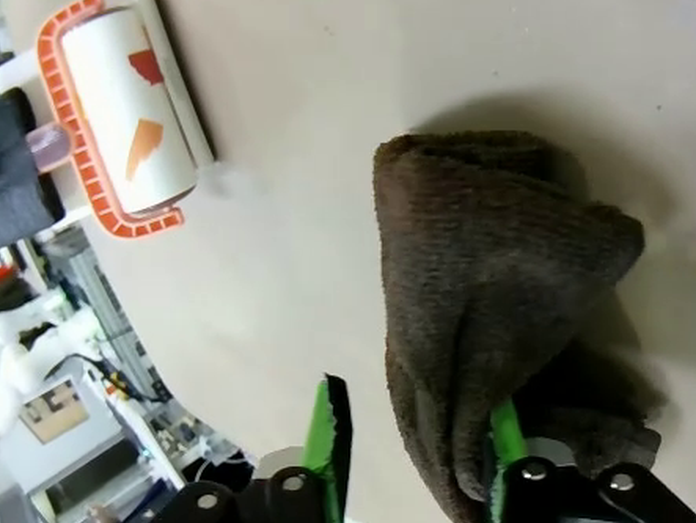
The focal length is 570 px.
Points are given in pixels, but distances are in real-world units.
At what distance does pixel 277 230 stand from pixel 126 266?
0.38 m

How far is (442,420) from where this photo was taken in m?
0.13

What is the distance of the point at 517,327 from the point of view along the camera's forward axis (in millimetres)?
120

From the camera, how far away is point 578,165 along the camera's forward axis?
152 millimetres

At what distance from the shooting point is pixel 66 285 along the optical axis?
214.3 cm

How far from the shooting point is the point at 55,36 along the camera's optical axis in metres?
0.27

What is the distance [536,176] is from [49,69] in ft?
0.86

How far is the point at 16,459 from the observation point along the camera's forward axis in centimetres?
490.2

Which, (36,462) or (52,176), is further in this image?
(36,462)

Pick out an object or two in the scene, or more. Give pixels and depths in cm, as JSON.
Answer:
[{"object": "crumpled dark brown cloth", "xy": [500, 263], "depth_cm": 11.6}, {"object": "lint roller", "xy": [131, 113], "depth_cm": 27.7}]

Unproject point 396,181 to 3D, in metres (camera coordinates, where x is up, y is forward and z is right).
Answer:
(0.018, 0.125, 0.011)

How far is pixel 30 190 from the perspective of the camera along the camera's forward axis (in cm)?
28.9

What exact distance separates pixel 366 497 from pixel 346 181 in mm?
274

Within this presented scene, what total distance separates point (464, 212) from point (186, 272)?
0.38 meters

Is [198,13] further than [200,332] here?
No

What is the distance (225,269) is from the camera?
1.272ft

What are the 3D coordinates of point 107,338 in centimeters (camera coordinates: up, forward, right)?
(-27.8, 191.9, -86.2)

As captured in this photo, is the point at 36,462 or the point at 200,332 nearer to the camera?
the point at 200,332
